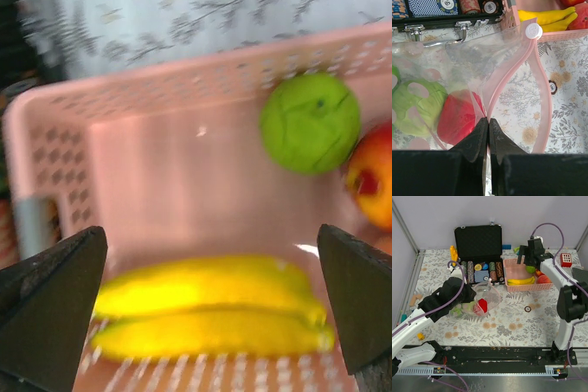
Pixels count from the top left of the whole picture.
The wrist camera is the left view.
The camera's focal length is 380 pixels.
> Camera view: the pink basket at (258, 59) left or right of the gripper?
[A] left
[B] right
B
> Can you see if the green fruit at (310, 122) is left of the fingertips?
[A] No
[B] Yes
A
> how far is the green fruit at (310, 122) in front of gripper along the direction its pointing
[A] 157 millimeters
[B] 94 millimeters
B
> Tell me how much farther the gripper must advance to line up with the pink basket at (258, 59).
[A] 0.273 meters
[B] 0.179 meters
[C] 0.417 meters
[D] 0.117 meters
D
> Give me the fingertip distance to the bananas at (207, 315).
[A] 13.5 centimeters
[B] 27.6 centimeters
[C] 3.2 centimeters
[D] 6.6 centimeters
A
